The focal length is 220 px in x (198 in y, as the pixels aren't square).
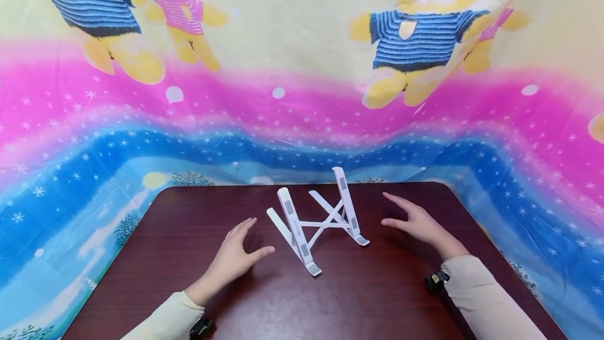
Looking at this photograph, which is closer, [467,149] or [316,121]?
[316,121]

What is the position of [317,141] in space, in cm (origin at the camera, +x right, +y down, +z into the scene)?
(5.1, -8.6, 59.7)

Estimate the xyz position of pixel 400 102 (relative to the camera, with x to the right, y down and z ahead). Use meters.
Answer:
(0.228, -0.167, 0.495)

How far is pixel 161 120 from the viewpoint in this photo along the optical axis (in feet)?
1.799

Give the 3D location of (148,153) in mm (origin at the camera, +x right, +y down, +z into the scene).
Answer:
(-440, -54, 650)

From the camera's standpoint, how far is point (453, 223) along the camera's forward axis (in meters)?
0.728

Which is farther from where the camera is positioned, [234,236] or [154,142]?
[154,142]

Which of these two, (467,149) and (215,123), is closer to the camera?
(215,123)

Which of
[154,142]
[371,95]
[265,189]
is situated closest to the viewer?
[371,95]

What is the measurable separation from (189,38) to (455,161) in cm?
81.2

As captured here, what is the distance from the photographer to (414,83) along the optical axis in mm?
458

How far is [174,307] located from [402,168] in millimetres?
718

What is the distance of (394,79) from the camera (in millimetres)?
451

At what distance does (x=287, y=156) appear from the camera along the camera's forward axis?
2.097ft

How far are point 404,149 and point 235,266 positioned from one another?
0.594 m

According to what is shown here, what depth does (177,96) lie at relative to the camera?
0.520 m

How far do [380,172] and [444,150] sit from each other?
0.200 metres

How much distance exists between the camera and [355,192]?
790 mm

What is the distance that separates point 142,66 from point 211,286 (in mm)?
500

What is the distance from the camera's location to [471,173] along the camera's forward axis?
71.6 cm

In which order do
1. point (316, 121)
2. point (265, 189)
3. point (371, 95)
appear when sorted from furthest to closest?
point (265, 189)
point (316, 121)
point (371, 95)

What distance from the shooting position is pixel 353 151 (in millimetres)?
619

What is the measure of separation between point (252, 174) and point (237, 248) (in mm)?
323
